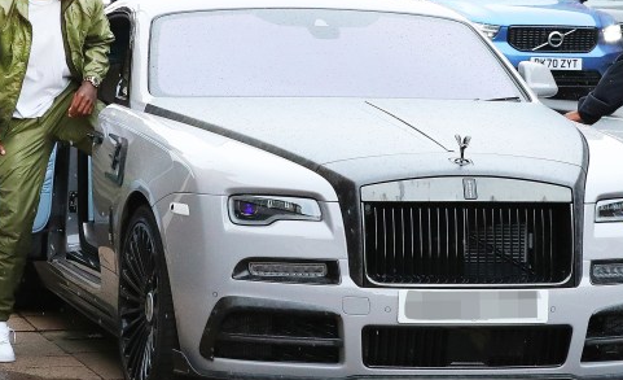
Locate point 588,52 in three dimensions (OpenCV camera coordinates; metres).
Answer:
(2.94, -1.46, 20.12)

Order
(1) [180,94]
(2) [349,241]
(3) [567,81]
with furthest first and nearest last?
(3) [567,81] → (1) [180,94] → (2) [349,241]

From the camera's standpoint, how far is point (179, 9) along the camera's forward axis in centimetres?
810

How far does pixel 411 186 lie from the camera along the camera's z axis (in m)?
6.45

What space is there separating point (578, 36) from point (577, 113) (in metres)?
12.2

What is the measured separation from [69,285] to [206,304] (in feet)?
5.87

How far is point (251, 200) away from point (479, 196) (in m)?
0.78

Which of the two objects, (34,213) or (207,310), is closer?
(207,310)

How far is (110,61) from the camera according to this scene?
831 cm

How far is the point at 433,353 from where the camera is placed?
653cm

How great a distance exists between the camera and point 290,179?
649 cm

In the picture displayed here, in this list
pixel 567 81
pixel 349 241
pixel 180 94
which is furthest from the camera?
pixel 567 81

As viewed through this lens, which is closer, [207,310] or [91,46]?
[207,310]

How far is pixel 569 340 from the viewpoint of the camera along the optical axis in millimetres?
6581

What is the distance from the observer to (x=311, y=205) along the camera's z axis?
21.2 ft

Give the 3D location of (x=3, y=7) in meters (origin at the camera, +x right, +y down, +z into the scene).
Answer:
(-1.27, -0.75, 7.83)

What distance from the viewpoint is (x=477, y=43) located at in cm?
830

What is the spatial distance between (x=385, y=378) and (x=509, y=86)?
1.94m

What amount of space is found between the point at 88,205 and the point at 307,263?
7.26ft

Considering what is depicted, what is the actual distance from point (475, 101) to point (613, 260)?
1263 millimetres

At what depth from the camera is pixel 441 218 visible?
6.48m

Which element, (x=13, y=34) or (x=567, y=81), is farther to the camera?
(x=567, y=81)

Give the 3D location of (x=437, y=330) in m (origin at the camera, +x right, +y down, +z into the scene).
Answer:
(0.43, 0.48, 6.47)
